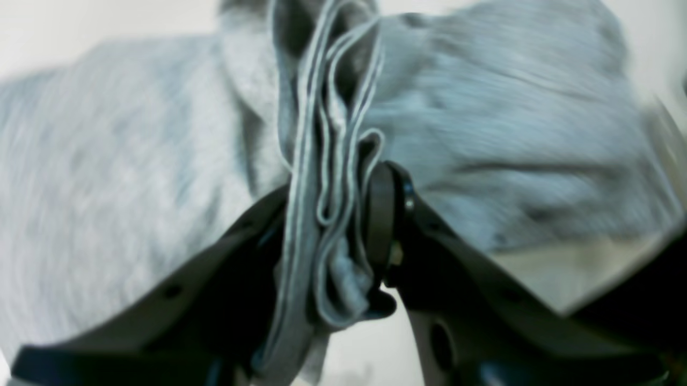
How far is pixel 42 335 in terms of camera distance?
0.523ft

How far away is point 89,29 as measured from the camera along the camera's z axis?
0.168 metres
